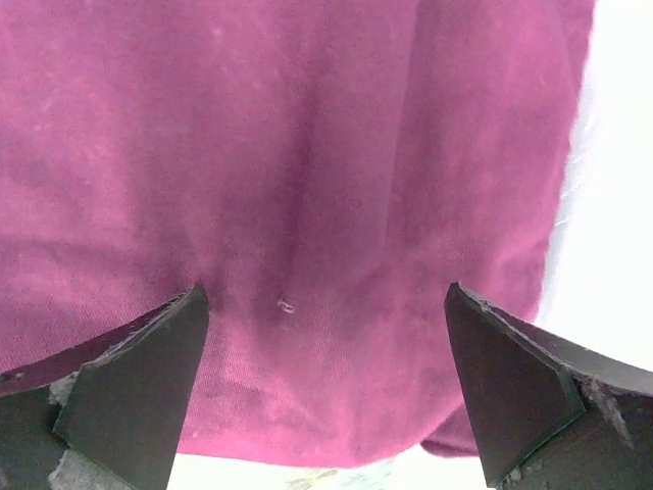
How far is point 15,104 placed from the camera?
0.116 metres

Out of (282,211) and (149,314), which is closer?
(149,314)

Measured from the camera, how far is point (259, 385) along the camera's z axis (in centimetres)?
16.4

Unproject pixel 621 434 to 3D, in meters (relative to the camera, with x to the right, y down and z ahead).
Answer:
(0.041, 0.026, 0.060)

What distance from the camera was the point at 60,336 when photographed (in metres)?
0.133

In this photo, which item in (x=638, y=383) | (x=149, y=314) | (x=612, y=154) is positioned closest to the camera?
(x=638, y=383)

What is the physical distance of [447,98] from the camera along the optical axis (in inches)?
6.66

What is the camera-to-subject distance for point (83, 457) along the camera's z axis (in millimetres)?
76

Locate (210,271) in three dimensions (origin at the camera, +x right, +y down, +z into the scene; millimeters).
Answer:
(-39, 9, 149)

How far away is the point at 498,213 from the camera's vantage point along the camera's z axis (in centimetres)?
19.2

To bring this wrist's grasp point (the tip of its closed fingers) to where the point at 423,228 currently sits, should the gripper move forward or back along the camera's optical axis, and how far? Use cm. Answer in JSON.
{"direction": "forward", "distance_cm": 2.9}

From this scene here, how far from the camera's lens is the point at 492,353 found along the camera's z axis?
0.354ft

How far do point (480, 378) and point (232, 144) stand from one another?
10.1 cm

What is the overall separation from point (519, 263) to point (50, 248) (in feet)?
0.629

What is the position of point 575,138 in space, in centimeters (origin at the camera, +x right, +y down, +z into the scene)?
(11.8, -5.0, 20.6)

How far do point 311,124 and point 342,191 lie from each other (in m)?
0.026

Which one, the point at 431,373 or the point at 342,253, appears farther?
the point at 431,373

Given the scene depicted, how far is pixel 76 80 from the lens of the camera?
119mm

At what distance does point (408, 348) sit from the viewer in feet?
0.634

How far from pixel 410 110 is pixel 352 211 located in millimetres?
45

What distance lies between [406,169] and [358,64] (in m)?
0.043

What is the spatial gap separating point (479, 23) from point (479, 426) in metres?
0.141

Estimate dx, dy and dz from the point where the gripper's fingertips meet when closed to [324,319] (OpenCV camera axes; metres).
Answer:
(0.000, 0.011, 0.019)

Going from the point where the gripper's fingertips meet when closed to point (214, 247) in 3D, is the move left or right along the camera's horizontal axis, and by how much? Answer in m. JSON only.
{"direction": "left", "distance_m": 0.037}

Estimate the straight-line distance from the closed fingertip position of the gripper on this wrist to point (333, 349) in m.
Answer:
0.033

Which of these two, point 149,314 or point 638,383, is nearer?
point 638,383

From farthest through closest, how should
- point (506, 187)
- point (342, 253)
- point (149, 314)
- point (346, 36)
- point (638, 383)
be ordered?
point (506, 187)
point (342, 253)
point (346, 36)
point (149, 314)
point (638, 383)
